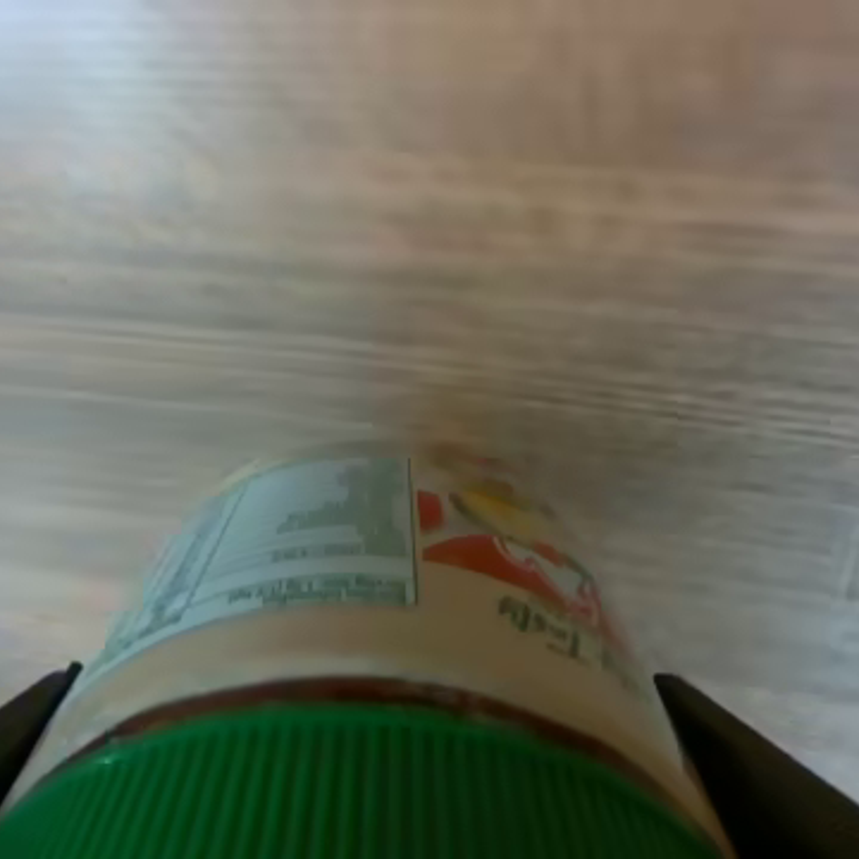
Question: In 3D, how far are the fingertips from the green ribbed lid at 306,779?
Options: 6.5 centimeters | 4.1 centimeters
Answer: 4.1 centimeters

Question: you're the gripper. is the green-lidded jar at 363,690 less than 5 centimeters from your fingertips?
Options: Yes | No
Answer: Yes

